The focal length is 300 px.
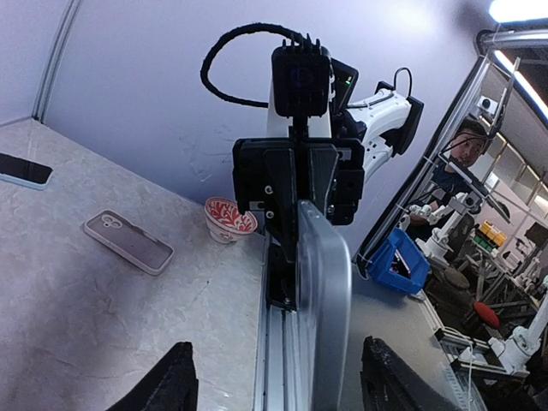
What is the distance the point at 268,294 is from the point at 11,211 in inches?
18.15

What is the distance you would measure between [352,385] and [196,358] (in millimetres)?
252

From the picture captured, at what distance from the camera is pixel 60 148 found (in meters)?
0.568

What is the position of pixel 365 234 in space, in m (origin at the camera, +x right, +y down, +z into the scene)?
(0.250, 0.078, 0.812)

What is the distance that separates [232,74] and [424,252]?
1117 mm

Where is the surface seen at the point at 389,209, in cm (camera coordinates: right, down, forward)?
(30.7, 0.9, 77.7)

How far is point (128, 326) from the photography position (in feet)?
1.076

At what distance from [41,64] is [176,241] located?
62.3 cm

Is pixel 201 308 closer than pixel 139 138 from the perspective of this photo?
Yes

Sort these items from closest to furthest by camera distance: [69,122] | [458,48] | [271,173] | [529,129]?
[271,173]
[458,48]
[69,122]
[529,129]

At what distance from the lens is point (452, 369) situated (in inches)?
22.31

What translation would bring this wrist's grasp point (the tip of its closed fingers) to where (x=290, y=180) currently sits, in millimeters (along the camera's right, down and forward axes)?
(9, -67, 97)

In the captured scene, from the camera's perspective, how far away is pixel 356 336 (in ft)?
1.753

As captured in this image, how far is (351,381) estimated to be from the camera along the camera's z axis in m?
0.420

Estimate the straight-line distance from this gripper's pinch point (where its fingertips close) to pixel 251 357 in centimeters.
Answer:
33.4

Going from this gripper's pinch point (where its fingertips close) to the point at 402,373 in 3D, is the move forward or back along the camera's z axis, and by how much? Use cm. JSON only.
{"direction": "back", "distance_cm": 2.6}

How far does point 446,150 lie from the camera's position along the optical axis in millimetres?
694

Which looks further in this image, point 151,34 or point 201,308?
point 151,34

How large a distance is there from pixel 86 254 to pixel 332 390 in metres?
0.432

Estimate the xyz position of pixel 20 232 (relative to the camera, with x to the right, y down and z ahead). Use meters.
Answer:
(-0.373, 0.039, 0.331)

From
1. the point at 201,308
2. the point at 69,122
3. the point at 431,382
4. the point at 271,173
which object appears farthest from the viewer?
the point at 69,122

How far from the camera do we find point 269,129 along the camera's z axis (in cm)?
22.8

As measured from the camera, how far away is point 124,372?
0.888 ft

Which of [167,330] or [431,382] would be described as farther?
[431,382]

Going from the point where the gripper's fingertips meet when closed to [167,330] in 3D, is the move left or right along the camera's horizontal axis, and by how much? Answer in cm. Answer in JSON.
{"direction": "left", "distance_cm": 14.1}

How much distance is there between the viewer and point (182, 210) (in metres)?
0.634

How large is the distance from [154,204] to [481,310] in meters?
2.688
